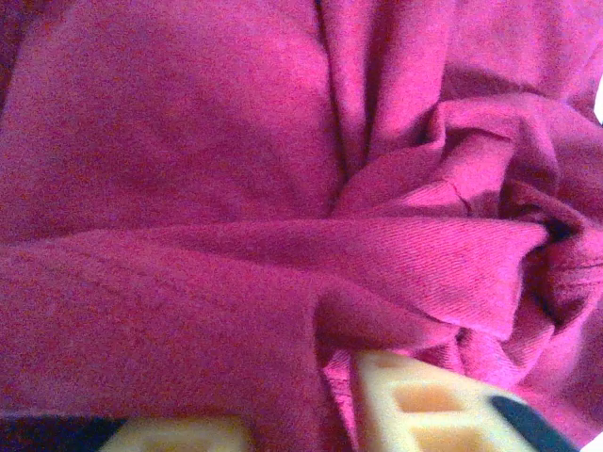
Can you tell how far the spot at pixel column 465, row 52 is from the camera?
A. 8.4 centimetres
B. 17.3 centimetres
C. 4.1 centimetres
B.
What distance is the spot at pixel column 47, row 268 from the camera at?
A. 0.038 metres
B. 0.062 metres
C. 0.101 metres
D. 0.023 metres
B.
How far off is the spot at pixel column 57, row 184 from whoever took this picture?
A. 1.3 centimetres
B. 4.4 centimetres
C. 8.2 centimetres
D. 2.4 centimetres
C.
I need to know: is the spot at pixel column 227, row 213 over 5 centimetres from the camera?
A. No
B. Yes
B.
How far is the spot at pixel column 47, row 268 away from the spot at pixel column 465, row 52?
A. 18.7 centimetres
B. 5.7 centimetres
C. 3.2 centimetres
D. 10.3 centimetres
A.
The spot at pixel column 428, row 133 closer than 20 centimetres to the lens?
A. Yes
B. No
A.
